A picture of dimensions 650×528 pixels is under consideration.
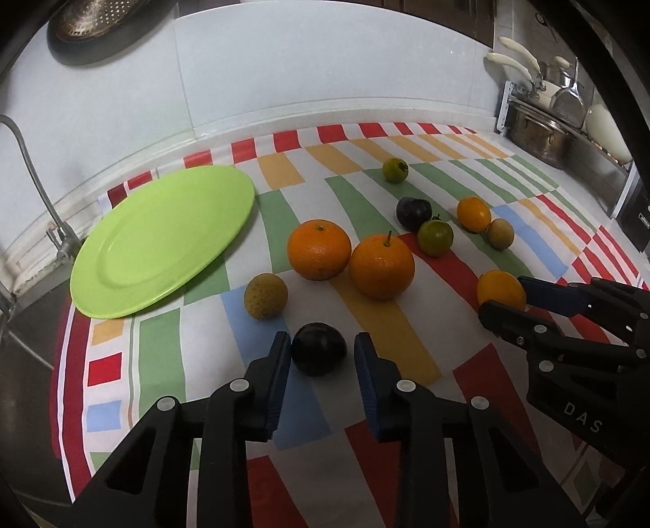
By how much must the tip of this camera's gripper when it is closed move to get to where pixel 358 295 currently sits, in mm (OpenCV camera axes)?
(23, -23, 28)

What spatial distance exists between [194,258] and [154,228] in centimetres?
9.9

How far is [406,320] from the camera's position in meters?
0.144

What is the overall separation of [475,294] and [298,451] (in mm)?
150

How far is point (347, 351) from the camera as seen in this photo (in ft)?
0.437

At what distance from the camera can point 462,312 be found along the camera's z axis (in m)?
0.145

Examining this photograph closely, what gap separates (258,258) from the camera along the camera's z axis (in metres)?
0.183

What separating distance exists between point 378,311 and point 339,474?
0.096 m

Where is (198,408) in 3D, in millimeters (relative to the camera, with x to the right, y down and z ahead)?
(-42, 45, 69)

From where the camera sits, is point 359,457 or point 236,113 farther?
point 236,113

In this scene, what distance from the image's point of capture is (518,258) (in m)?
0.174

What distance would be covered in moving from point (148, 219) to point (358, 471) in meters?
0.296

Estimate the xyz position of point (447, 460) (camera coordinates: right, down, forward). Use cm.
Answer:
(6.4, 9.4, 8.9)

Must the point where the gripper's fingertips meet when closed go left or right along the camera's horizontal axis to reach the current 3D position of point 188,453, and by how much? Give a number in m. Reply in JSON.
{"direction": "left", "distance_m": 0.043}

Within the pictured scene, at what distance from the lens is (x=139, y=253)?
0.624ft

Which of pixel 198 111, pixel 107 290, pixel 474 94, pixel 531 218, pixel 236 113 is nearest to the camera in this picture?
pixel 107 290

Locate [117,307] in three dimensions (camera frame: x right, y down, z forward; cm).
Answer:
(-14.8, 2.3, 13.5)

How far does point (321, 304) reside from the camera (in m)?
0.155

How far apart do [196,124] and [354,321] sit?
0.345m

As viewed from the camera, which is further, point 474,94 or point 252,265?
point 474,94

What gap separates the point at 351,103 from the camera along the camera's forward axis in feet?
1.134

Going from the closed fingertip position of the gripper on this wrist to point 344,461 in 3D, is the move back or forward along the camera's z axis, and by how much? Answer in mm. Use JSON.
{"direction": "back", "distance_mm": 36}

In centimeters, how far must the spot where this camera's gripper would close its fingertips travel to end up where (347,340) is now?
1.7

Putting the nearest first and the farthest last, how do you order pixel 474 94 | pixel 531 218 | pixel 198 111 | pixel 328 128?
pixel 531 218
pixel 198 111
pixel 328 128
pixel 474 94

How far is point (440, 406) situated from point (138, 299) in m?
0.186

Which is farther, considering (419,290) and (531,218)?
(531,218)

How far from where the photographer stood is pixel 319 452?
9.8 cm
